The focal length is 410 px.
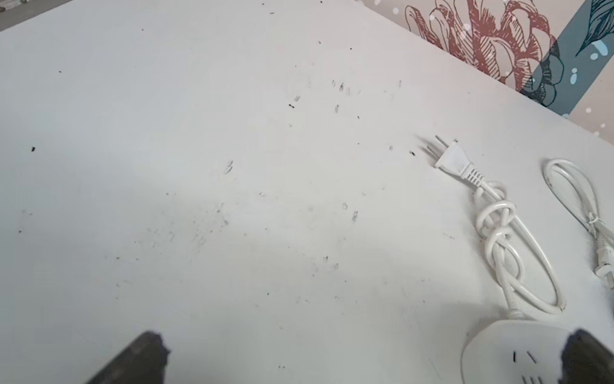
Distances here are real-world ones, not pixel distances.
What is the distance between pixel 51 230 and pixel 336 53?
316 millimetres

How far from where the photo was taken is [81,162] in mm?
270

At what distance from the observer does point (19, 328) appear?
0.698 ft

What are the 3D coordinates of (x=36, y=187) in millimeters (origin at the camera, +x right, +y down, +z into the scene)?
(-148, -6, 252)

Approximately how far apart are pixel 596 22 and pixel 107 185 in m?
0.621

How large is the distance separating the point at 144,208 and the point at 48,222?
0.046 meters

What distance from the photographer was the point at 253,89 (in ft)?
1.191

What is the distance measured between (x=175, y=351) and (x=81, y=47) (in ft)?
0.752

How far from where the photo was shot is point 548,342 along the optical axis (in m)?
0.265

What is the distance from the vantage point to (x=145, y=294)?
238 millimetres

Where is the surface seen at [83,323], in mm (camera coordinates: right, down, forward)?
(-103, 55, 222)

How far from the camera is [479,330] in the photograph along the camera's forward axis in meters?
0.290

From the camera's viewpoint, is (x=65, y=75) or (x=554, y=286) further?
(x=554, y=286)

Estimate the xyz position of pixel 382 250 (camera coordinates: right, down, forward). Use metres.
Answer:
(0.057, 0.038, 0.304)

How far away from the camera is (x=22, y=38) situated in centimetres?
31.1

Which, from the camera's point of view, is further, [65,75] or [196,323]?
[65,75]

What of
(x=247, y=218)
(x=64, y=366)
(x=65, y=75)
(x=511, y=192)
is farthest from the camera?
(x=511, y=192)

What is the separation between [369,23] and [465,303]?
1.227 feet

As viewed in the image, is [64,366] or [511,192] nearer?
[64,366]

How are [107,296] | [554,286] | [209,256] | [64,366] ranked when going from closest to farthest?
[64,366] → [107,296] → [209,256] → [554,286]

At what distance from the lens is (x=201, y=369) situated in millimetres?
226

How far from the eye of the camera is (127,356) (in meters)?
0.095

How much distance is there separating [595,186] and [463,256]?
0.916ft
